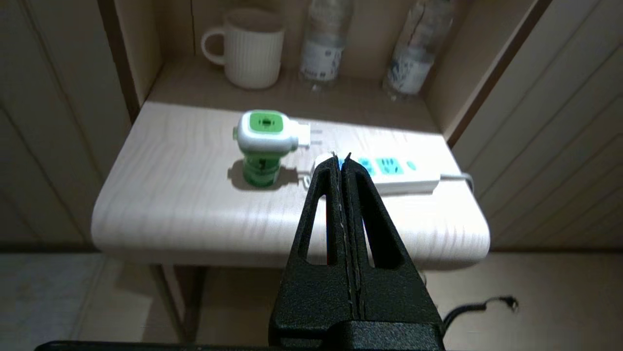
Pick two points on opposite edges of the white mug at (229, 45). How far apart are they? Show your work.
True size ≈ 12.4 cm
Opposite edges: (201, 42), (281, 52)
Apparent size = √((281 - 201)² + (52 - 42)²) = 81 px
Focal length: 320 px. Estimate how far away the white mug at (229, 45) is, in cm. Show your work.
Depth = focal length · true size / apparent size = 320 · 12.4 / 81 = 49.0 cm
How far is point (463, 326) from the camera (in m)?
1.054
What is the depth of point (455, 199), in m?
0.427
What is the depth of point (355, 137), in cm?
47.9
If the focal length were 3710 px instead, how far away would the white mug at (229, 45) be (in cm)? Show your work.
Depth = focal length · true size / apparent size = 3710 · 12.4 / 81 = 568.0 cm
